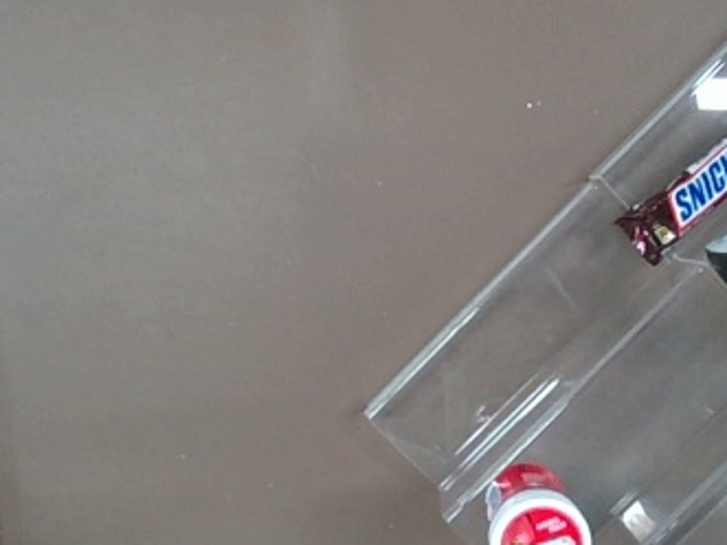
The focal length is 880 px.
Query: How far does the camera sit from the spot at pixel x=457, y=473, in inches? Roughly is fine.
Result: It's roughly 24 in from the lens.
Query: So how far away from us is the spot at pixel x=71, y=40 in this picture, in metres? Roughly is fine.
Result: 0.63 m, roughly.
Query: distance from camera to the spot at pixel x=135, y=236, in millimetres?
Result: The camera is 630 mm from the spot at pixel x=135, y=236.
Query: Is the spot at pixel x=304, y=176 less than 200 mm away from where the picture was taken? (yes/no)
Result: no
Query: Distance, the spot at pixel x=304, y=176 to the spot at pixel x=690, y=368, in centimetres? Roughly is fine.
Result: Roughly 30 cm in a straight line.
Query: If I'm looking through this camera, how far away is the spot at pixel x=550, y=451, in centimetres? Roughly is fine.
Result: About 61 cm.
